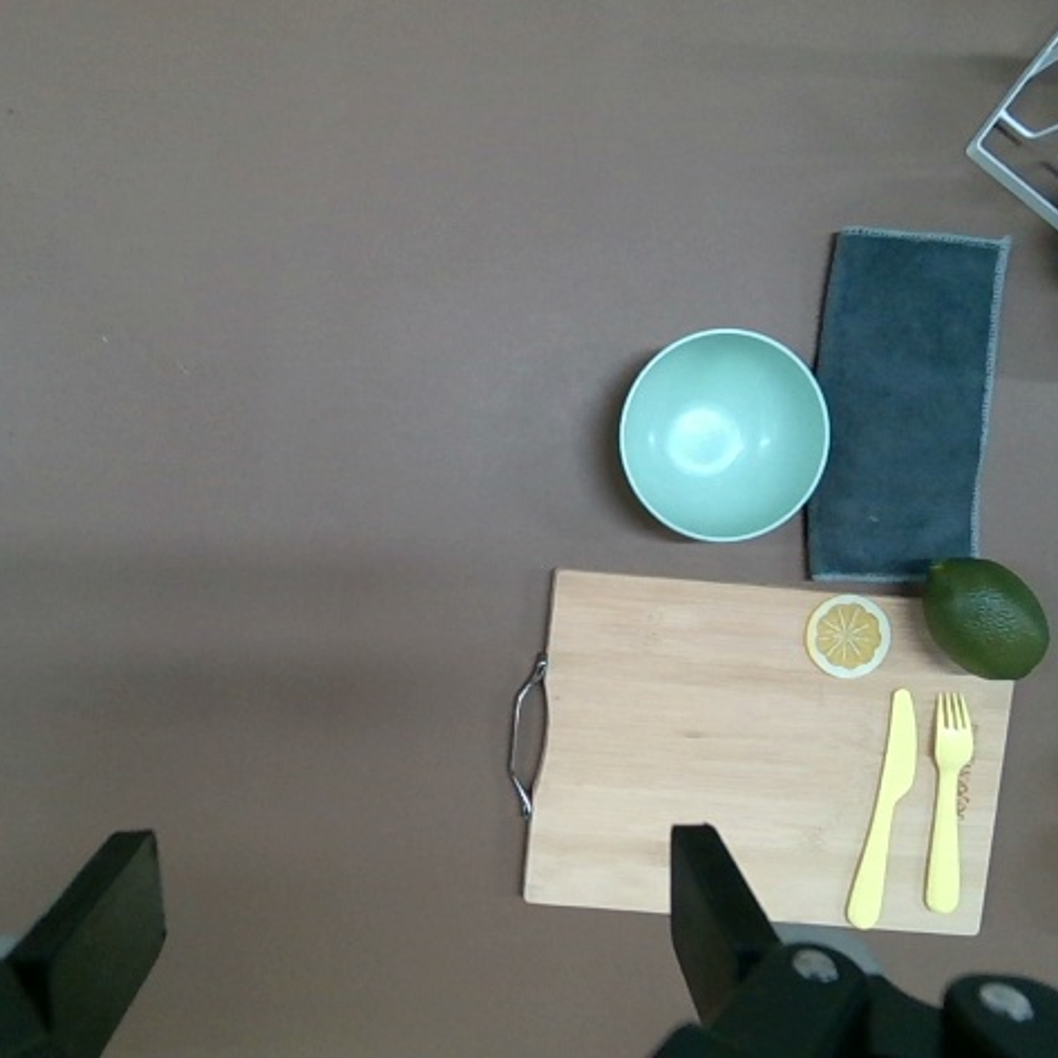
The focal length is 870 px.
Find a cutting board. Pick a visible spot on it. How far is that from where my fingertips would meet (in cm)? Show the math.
Where the fingertips would meet: pixel (417, 839), depth ≈ 16.4 cm
Cutting board: pixel (696, 712), depth ≈ 59.2 cm
Forward = object depth − fingertip depth = 59.2 − 16.4 = 42.8 cm
Right of the fingertips ≈ 16.3 cm
Down from the fingertips ≈ 6.9 cm
Total distance = √(forward² + right² + down²) = √(42.8² + 16.3² + 6.9²) = 46.3 cm
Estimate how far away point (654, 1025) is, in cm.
61.7
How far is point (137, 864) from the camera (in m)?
0.138
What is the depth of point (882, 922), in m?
0.605
